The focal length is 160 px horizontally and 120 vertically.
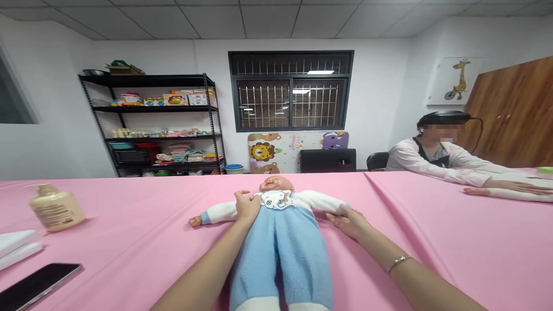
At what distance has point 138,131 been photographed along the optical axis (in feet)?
7.357

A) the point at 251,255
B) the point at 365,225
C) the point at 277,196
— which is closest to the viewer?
the point at 251,255

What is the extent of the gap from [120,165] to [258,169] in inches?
88.17

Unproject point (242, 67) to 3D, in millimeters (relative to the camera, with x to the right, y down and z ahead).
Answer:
(-468, -1609, 2211)

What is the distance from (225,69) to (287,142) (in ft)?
5.090

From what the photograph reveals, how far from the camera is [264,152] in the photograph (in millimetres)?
2352

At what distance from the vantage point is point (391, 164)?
130.9cm

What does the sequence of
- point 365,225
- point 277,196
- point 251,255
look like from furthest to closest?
point 277,196 → point 365,225 → point 251,255

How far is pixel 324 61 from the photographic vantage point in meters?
2.314

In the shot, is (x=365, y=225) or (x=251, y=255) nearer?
(x=251, y=255)

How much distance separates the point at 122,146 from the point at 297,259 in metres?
3.128

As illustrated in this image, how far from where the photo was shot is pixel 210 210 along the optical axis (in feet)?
1.442

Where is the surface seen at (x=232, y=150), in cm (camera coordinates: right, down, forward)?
(-68.5, -10.4, 242.9)

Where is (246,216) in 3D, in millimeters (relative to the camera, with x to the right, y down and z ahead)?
(-67, 180, 342)

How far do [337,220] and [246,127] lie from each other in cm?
229.9

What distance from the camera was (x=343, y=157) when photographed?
2.498m

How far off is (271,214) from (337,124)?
2531mm

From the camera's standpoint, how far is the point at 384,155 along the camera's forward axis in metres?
1.335

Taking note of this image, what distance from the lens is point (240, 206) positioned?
37.4cm

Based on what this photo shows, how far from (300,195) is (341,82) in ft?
8.732

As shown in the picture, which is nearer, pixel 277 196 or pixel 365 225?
pixel 365 225

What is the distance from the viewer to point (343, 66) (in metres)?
2.383
